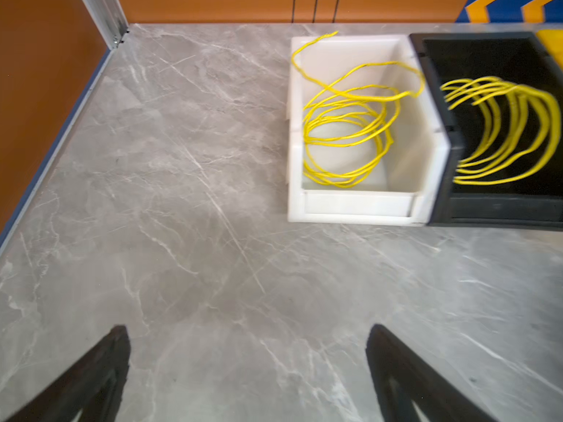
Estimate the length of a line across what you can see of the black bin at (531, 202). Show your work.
Actual span ≈ 18.3 cm
Edge pixels: (508, 32), (511, 226)
Span in the image = √((511 − 508)² + (226 − 32)²) = 194 px
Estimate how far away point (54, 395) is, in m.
0.06
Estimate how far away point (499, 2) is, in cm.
39.5
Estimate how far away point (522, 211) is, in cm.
20.5
